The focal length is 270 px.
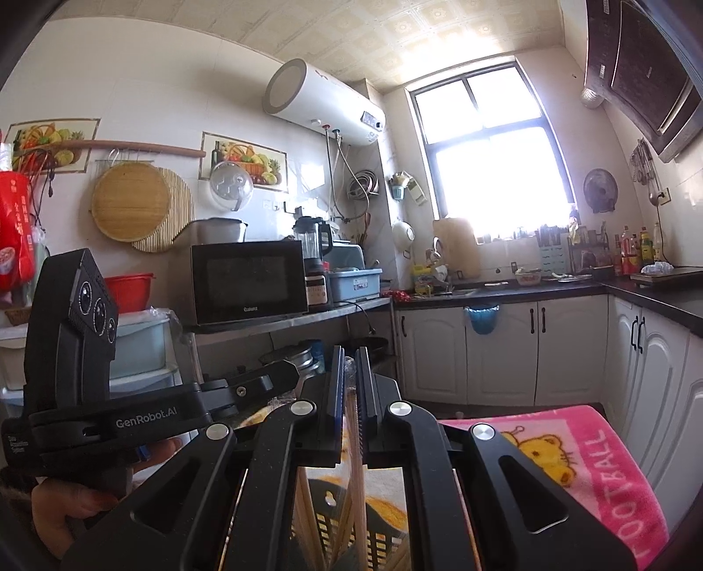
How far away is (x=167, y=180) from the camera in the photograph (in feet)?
3.11

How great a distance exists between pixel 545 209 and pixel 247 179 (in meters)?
1.99

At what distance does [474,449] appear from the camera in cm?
6.0

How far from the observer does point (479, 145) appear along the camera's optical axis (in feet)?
5.96

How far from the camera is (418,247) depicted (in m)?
2.08

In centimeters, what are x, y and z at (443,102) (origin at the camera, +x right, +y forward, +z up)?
(88.3, 196.2, 174.7)

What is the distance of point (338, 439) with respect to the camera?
73 mm

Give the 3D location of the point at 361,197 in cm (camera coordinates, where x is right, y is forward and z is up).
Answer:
(9.3, 188.6, 66.7)

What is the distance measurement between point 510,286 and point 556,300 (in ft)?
1.43

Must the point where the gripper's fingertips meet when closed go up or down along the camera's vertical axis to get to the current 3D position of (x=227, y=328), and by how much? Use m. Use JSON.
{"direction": "down", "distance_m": 0.094}

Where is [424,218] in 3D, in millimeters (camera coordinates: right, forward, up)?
(601, 2050, 568)

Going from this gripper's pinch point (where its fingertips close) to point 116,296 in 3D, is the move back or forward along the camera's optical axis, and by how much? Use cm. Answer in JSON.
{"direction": "forward", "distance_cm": 44.9}

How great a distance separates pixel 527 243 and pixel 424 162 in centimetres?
106.1

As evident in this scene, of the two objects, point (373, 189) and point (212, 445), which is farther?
point (373, 189)

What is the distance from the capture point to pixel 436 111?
202.1 cm

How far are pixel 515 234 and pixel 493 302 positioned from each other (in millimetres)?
764

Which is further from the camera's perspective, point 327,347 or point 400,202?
point 400,202

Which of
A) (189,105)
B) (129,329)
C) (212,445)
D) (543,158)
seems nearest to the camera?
(212,445)

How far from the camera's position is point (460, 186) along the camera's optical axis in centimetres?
196.8

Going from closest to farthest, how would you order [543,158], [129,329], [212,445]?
[212,445] → [129,329] → [543,158]

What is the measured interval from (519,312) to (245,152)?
172.3cm

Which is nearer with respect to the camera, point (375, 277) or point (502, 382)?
point (502, 382)

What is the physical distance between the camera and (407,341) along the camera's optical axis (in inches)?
63.23

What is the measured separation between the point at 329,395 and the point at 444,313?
1.46 metres

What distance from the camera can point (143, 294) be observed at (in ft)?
2.23

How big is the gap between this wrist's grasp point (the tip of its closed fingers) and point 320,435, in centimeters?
5.8

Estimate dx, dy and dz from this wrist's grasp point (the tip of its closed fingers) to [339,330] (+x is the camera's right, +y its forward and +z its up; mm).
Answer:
(-65, 1671, -238)
